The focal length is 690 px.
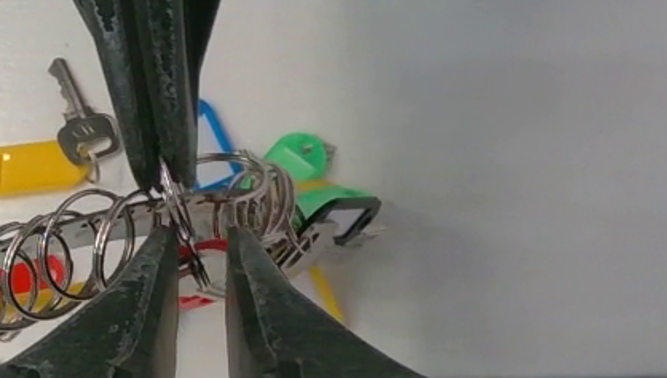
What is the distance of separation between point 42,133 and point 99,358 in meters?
0.222

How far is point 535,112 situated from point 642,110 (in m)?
0.043

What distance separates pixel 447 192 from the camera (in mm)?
286

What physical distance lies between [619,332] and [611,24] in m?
0.131

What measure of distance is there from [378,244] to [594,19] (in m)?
0.139

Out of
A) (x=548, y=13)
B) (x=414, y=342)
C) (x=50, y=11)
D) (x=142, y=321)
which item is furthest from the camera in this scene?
(x=548, y=13)

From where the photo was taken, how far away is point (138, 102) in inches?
5.02

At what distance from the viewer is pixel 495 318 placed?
274 mm

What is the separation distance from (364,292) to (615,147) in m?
0.119

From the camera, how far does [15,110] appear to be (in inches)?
10.87

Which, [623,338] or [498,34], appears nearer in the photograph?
[623,338]

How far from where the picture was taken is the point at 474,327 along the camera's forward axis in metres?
0.272

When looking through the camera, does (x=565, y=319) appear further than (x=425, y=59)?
No

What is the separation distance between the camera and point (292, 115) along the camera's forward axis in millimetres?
289

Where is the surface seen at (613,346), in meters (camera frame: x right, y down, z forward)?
(0.100, 0.058, 0.276)

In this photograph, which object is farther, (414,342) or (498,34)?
(498,34)

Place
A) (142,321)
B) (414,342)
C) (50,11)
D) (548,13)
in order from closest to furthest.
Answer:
(142,321)
(414,342)
(50,11)
(548,13)

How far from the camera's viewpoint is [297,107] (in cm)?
29.0

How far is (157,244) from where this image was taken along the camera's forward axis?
0.131m

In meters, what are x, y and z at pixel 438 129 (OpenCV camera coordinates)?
(0.041, -0.025, 0.294)

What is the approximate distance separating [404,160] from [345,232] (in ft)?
0.138

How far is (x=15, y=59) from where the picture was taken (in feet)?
0.927

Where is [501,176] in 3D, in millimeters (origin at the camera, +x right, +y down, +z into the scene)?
(65, -5, 291)
